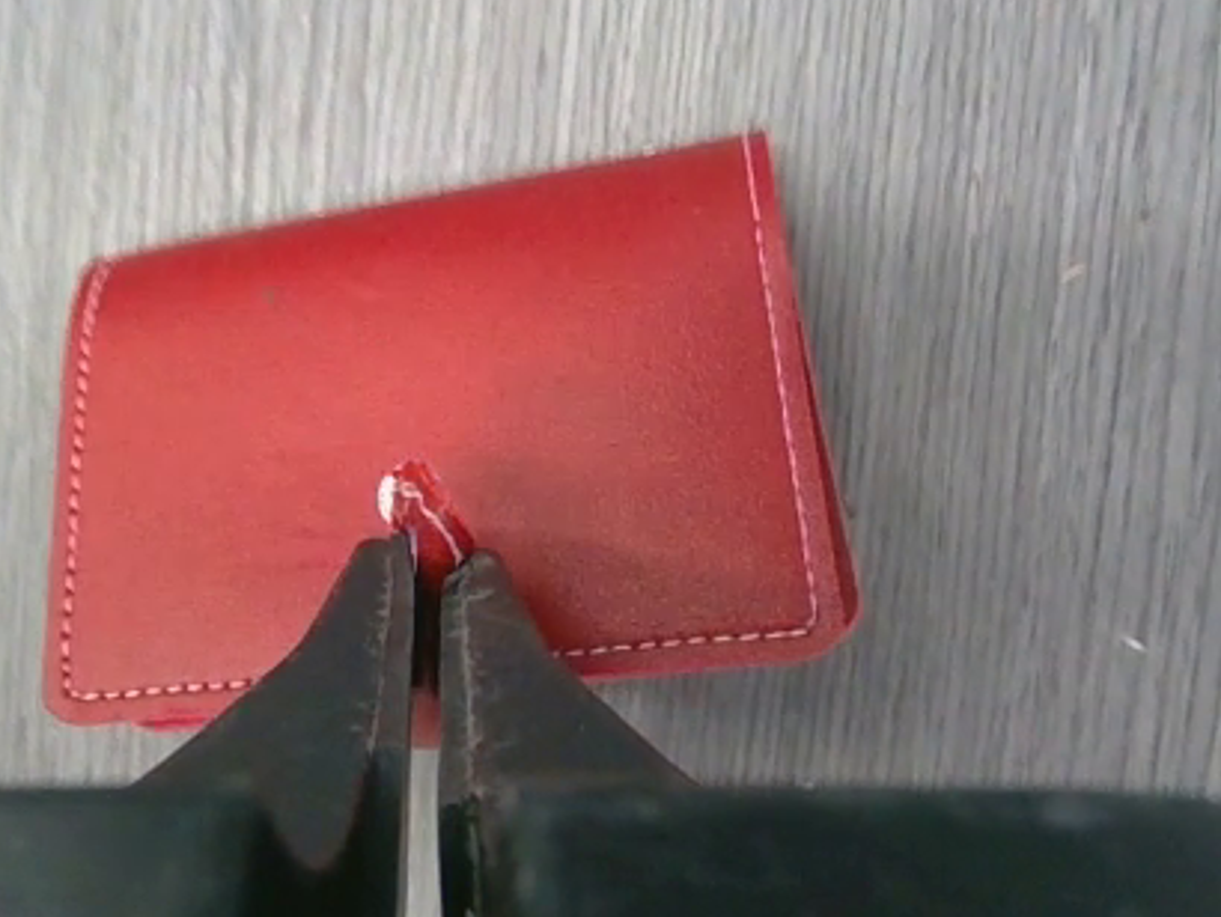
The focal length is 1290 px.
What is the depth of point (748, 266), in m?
0.168
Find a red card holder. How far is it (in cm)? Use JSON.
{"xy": [531, 331], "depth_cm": 17.3}
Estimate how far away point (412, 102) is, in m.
0.201
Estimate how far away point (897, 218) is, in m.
0.187
